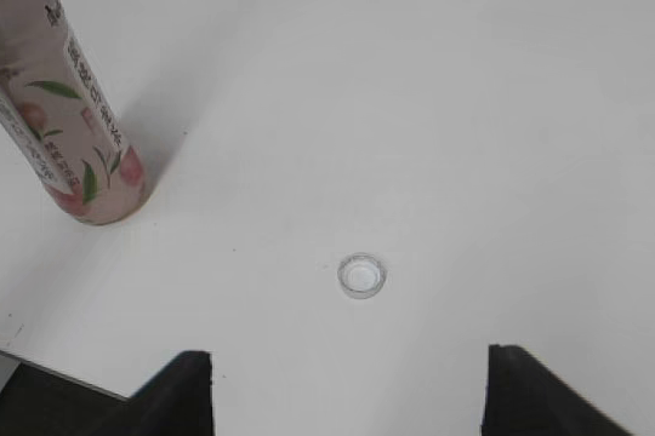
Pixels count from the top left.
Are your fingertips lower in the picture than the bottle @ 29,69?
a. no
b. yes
b
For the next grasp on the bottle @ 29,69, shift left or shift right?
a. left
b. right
a
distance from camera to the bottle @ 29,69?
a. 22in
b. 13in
b
